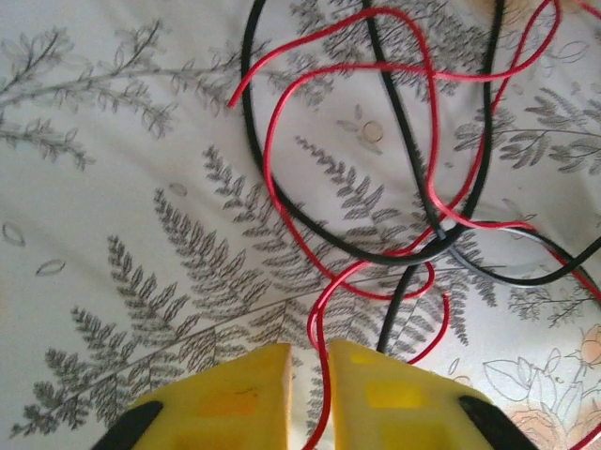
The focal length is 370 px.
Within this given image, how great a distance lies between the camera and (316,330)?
0.382 ft

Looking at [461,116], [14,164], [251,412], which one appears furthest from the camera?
[461,116]

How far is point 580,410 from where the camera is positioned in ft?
0.499

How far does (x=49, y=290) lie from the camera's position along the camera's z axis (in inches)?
3.77

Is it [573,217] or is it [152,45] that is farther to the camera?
[573,217]

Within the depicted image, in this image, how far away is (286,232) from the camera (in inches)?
4.59

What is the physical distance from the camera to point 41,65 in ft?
0.321

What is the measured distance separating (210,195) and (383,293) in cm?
6.6

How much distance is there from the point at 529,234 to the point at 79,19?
0.171 m

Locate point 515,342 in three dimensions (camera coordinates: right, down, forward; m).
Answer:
(0.083, 0.046, 0.143)

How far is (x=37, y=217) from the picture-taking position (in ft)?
0.314

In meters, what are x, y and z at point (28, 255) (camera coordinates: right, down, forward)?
(-0.072, 0.008, 0.095)

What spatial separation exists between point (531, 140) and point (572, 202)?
3.3cm

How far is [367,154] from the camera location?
0.127 m

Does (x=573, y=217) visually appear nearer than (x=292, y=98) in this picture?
No

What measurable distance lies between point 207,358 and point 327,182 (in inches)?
2.61

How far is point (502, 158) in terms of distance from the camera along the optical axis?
0.146m

